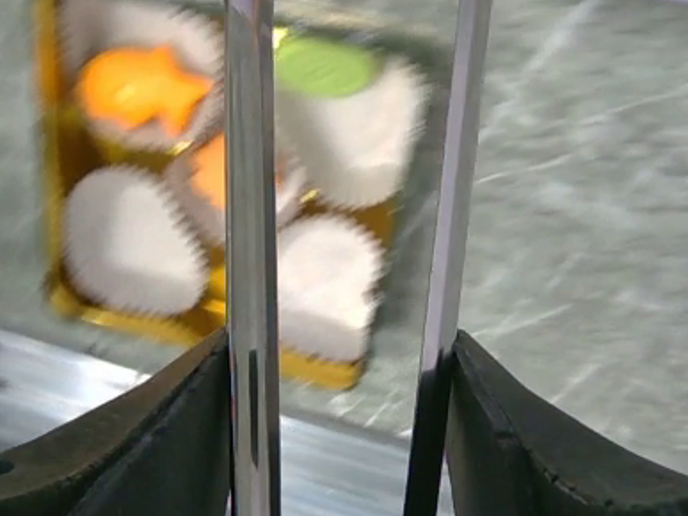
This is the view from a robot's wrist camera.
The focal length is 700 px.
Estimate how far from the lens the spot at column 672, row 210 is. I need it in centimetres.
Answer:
Approx. 33 centimetres
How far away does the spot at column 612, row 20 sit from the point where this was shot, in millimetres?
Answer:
Approx. 296 millimetres
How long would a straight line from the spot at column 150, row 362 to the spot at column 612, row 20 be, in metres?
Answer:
Approx. 0.32 metres
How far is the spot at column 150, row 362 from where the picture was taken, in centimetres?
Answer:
Approx. 44 centimetres
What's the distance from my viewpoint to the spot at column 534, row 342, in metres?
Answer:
Approx. 0.38 metres
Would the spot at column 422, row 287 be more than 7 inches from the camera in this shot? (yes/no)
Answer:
Yes
